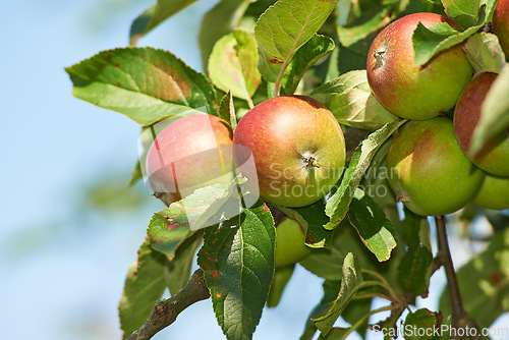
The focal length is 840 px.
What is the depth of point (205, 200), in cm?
47.5
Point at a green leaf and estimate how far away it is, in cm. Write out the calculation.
Pixel: (142, 85)
Edge pixels: (67, 72), (215, 95)
Apparent span = √((215 − 67)² + (95 − 72)²) = 150 px
Real span ≈ 9.7 cm
Distance = focal length × real span / apparent span = 840 × 9.7 / 150 = 54.3 cm
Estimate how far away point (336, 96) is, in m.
0.509
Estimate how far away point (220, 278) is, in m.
0.476
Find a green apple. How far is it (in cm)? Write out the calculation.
Pixel: (293, 149)
Edge pixels: (267, 100), (319, 199)
Apparent span = √((319 − 267)² + (199 − 100)²) = 112 px
Real span ≈ 6.3 cm
Distance = focal length × real span / apparent span = 840 × 6.3 / 112 = 47.2 cm
